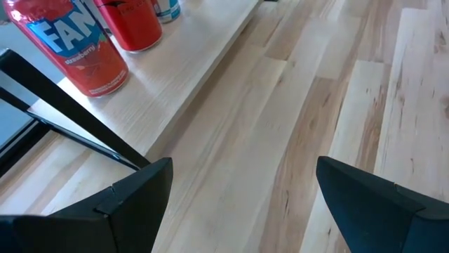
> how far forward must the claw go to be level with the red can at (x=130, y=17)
I'd say 21.7 cm.
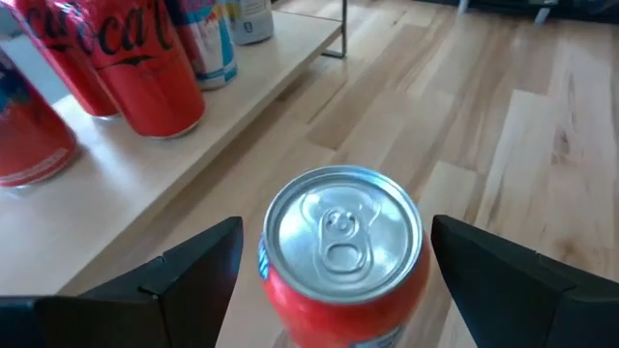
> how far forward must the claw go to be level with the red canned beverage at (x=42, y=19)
I'd say 14.6 cm.
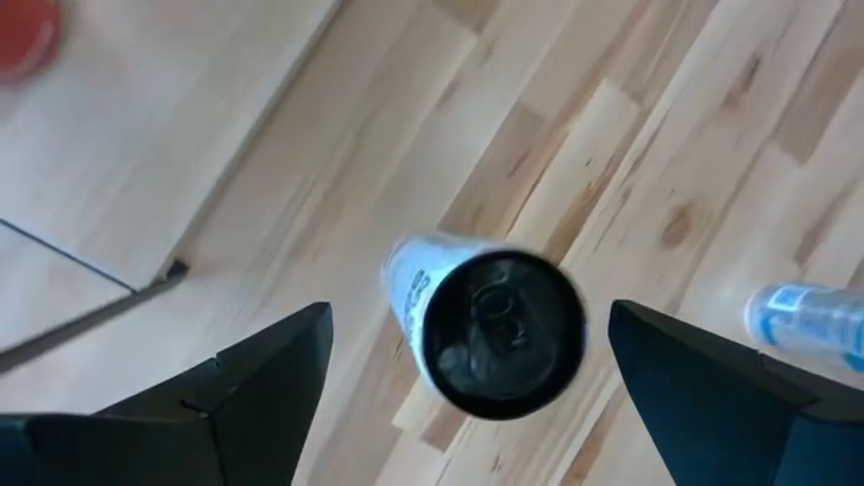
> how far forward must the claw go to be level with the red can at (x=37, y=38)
I'd say 11.3 cm.
